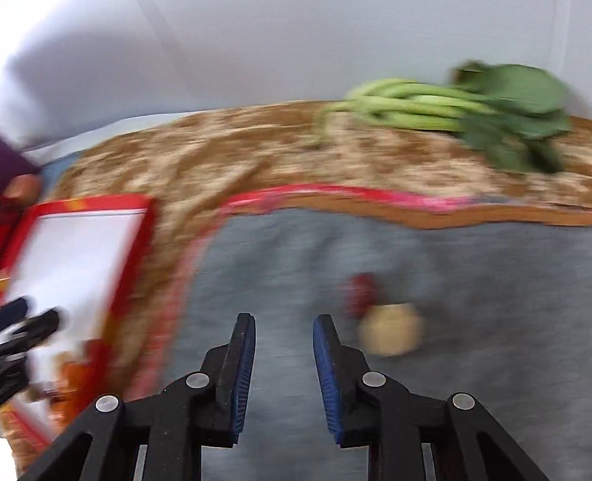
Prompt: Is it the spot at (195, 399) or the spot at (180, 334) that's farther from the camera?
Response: The spot at (180, 334).

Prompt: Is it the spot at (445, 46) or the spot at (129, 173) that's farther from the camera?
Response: The spot at (129, 173).

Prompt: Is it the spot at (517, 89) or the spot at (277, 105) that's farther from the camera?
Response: The spot at (277, 105).

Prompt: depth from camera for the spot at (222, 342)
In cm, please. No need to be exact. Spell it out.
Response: Twenty centimetres.

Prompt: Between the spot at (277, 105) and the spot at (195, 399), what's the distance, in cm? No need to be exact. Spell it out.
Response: Thirty centimetres.

